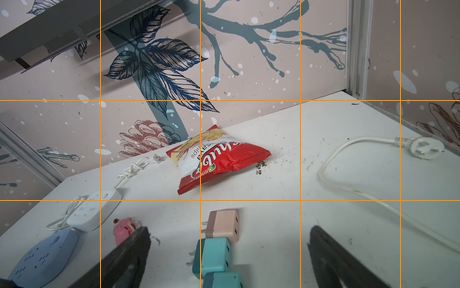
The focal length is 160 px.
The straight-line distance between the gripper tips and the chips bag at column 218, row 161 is 21.0 centimeters.
